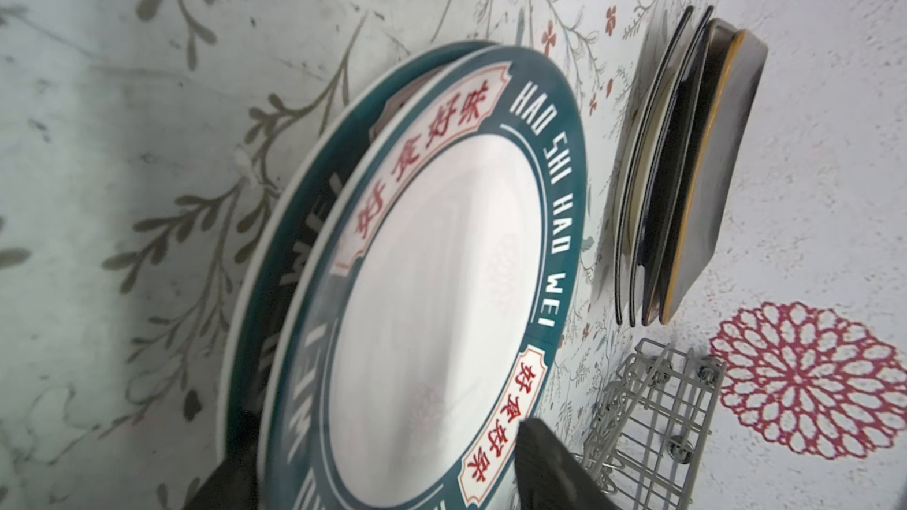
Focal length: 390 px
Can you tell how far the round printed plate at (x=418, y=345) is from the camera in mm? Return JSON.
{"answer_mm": 134}
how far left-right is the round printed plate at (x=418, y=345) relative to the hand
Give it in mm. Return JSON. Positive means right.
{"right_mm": 7}
